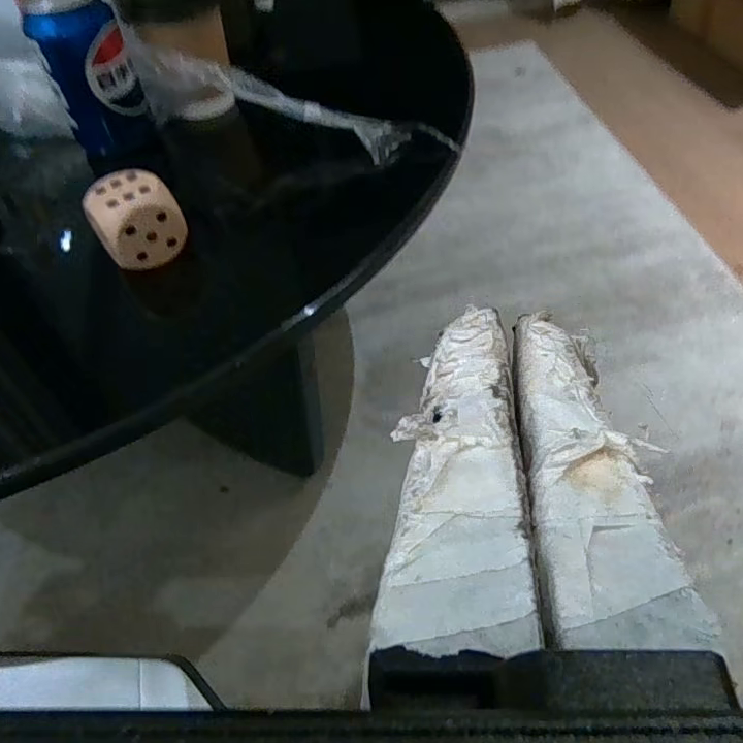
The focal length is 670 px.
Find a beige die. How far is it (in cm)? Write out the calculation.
Pixel: (135, 219)
Edge pixels: (109, 173), (164, 264)
Apparent span = √((164 - 109)² + (264 - 173)²) = 106 px
Physical span ≈ 6.9 cm
Distance = focal length × physical span / apparent span = 670 × 6.9 / 106 = 43.6 cm
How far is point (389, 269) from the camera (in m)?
1.113
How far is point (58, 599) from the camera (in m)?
0.761
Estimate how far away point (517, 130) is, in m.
1.382
